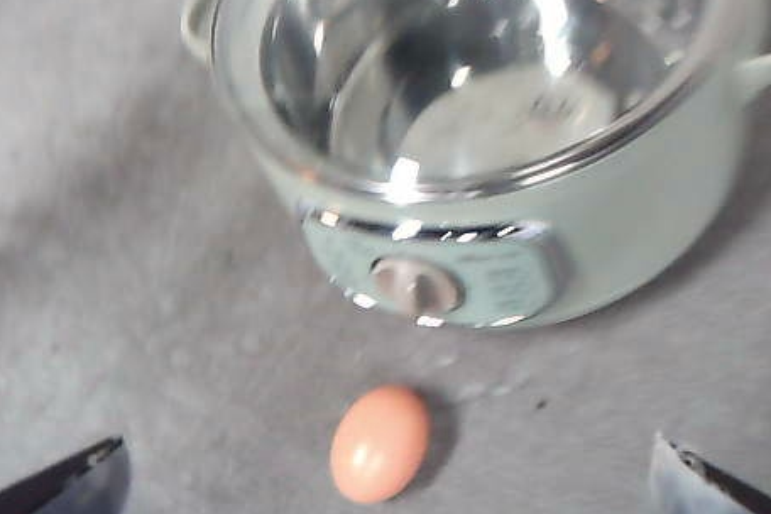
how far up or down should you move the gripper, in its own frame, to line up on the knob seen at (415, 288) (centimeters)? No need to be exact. Go 3 centimeters down.
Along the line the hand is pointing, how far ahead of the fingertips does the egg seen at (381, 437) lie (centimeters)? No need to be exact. 19 centimeters.
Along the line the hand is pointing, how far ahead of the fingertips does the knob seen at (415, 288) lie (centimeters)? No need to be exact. 18 centimeters.
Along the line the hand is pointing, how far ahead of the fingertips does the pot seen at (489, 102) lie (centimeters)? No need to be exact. 35 centimeters.
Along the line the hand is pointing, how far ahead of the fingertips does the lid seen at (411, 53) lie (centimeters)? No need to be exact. 35 centimeters.
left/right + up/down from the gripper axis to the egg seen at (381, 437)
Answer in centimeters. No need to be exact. It's 1 centimeter to the left and 11 centimeters down in the gripper's frame.
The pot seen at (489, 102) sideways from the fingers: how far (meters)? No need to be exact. 0.05 meters to the right, more or less.
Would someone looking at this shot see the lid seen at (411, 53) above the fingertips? Yes.
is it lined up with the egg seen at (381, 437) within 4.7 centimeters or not no
